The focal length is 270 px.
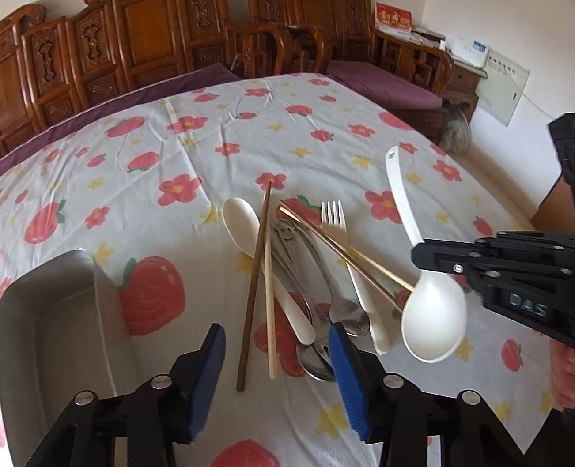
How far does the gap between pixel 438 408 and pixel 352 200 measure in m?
0.261

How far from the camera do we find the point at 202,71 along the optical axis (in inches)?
37.41

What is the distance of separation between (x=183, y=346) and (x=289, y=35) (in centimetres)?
76.1

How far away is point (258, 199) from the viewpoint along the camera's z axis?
29.3cm

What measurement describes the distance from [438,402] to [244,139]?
1.258ft

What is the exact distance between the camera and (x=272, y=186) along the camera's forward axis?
0.310 meters

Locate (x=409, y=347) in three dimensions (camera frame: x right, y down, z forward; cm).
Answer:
(8.4, 7.5, 16.0)

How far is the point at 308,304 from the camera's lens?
0.210m

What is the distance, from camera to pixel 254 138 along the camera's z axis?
0.380 meters

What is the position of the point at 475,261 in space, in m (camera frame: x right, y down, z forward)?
(0.113, 0.013, 0.134)

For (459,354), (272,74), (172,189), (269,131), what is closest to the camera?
(459,354)

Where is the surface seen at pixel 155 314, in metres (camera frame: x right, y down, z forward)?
(-0.110, 0.066, 0.199)

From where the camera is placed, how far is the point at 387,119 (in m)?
0.470

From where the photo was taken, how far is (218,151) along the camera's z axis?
355 millimetres

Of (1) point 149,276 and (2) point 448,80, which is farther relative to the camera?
(2) point 448,80

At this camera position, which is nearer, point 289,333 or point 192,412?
point 192,412

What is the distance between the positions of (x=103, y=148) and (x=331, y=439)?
1.668 feet

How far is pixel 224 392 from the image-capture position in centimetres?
16.5

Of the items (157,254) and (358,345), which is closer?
(358,345)

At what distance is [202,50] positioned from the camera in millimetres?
953

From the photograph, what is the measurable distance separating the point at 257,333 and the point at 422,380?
0.140 metres

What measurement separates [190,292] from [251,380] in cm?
9.0

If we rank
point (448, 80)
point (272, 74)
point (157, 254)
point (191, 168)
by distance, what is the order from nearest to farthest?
point (157, 254), point (191, 168), point (272, 74), point (448, 80)
